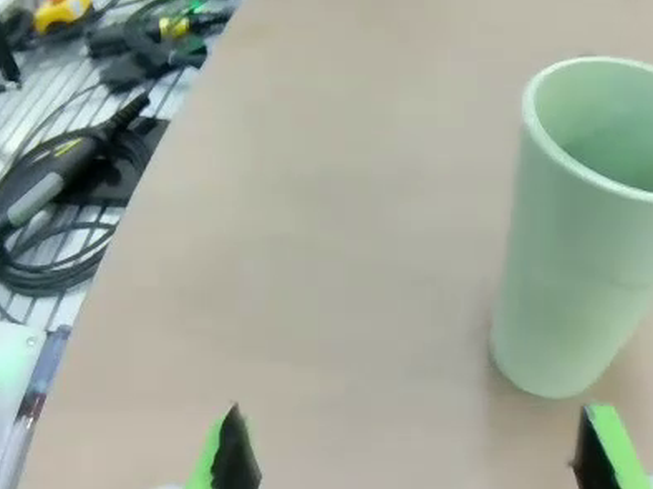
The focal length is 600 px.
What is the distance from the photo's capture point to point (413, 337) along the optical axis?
328mm

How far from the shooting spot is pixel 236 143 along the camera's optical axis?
0.448 m

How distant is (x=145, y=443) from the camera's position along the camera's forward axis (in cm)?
29.6

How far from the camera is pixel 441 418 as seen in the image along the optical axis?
29.5 centimetres

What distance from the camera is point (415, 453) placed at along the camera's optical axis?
0.284m

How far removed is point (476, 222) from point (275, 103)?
19.7cm

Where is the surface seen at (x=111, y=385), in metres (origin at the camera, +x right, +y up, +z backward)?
(-0.122, -0.079, -0.320)

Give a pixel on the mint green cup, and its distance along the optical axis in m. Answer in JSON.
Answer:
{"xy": [622, 226], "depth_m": 0.183}

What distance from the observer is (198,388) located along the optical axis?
0.316 metres

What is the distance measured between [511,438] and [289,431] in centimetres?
11.2

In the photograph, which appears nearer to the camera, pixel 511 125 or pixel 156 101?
pixel 511 125

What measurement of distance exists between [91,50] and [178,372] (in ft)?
2.186

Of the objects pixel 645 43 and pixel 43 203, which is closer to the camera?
pixel 645 43

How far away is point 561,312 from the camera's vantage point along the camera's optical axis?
0.234 meters

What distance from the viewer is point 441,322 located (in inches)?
13.12

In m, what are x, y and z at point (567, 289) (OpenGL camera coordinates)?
(0.094, -0.018, -0.222)

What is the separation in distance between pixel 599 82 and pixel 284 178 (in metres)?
0.243

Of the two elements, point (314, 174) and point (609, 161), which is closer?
point (609, 161)
